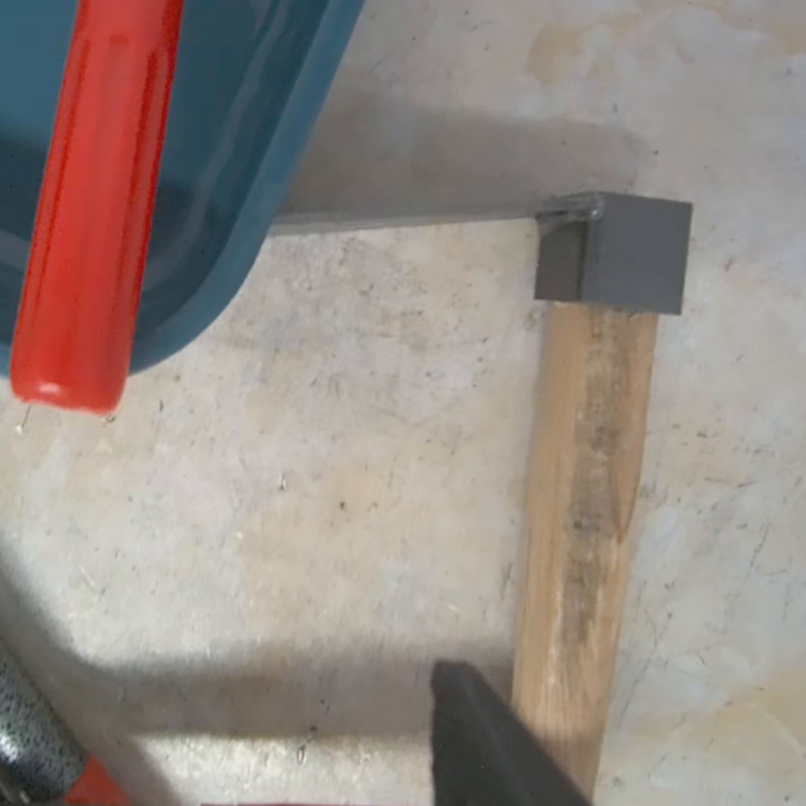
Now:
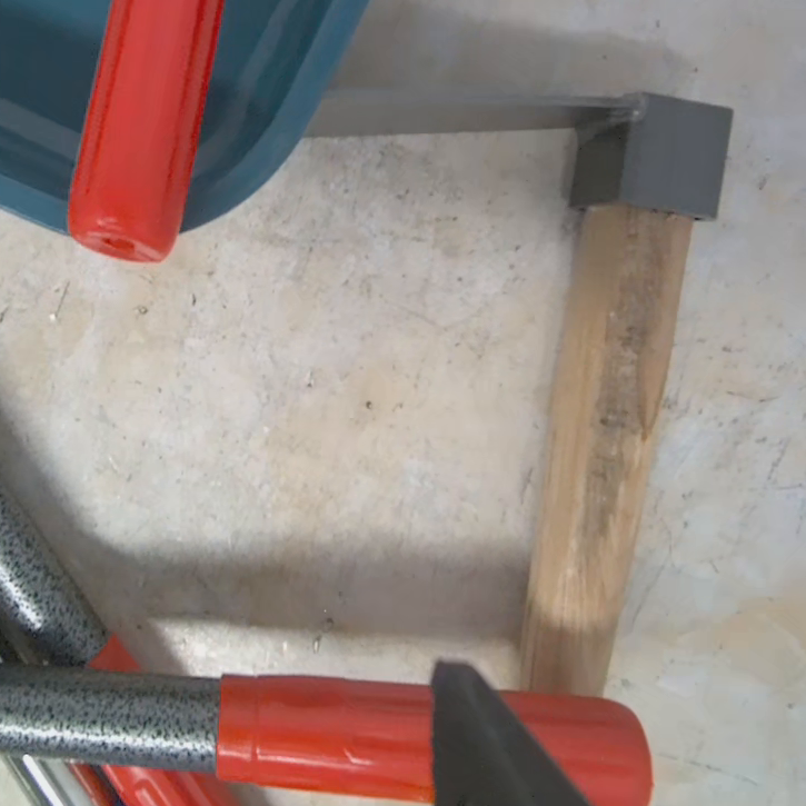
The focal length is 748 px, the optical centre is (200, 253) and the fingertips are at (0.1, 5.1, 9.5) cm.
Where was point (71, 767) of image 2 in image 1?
out of view
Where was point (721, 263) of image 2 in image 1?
[692, 346]
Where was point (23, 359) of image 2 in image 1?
out of view
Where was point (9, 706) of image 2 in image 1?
out of view
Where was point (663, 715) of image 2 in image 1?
out of view
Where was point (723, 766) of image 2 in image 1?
out of view
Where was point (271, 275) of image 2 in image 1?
[238, 377]
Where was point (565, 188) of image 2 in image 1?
[530, 277]
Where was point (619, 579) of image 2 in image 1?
[603, 683]
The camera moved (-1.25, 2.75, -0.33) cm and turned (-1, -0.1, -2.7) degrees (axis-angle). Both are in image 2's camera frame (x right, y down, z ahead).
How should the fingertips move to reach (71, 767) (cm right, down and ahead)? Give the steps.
Match in image 1: out of view, so can't triangulate
Depth ≈ 23.2 cm
Right of the camera ≈ -4.0 cm
Down from the camera ≈ 14.8 cm
Offset = (right, down, depth) - fingertips = (-4.0, 14.8, 23.2) - (0.1, 5.1, 9.5) = (-4.1, 9.7, 13.7) cm
If I closed now, would that point be between the fingertips? no
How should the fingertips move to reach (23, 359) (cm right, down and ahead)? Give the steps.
Match in image 1: out of view, so can't triangulate
Depth ≈ 25.7 cm
Right of the camera ≈ -6.1 cm
Down from the camera ≈ 3.4 cm
Offset = (right, down, depth) - fingertips = (-6.1, 3.4, 25.7) - (0.1, 5.1, 9.5) = (-6.2, -1.7, 16.2) cm
If I closed now, would that point be between the fingertips? no
